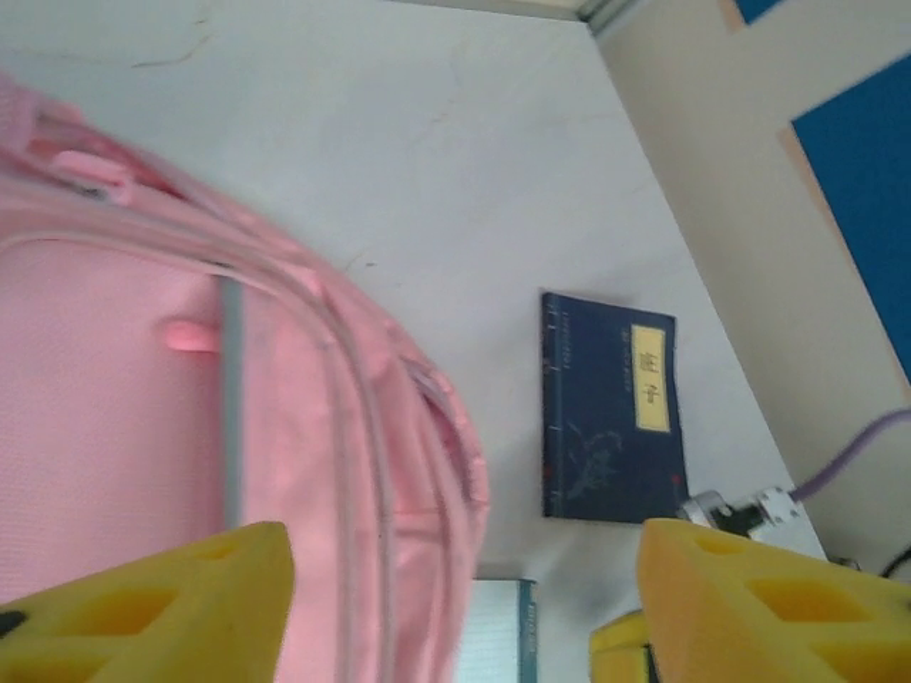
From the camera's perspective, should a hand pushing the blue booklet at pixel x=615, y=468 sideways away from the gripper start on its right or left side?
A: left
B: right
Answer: A
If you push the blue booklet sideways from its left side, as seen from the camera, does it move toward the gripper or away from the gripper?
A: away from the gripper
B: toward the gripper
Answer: A
